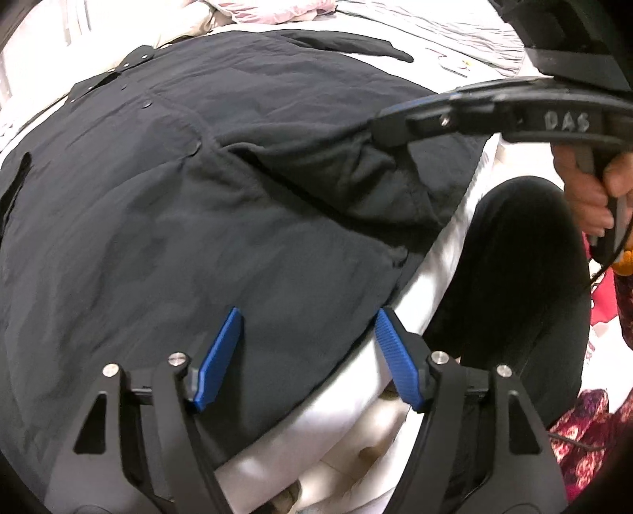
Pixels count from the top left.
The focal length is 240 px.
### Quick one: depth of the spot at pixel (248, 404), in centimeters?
~9.3 centimeters

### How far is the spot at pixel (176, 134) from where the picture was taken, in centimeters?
~15.9 centimeters

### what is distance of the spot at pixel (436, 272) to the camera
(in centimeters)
~14.0 centimeters

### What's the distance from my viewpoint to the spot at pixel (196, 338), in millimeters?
~102 millimeters

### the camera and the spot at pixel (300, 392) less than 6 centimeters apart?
No

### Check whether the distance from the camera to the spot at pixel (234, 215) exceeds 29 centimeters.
No

